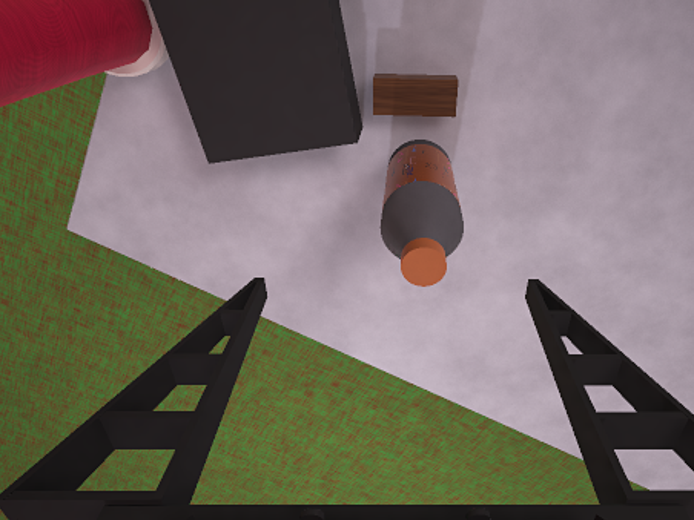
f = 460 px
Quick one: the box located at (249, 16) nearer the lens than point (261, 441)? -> Yes
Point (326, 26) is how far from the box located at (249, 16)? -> 57 millimeters
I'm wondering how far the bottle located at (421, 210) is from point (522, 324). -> 287 millimeters
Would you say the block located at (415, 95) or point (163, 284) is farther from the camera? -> Point (163, 284)
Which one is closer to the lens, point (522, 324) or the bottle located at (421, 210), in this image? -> The bottle located at (421, 210)
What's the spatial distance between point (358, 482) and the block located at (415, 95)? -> 1871 millimeters
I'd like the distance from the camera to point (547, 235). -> 468 millimeters
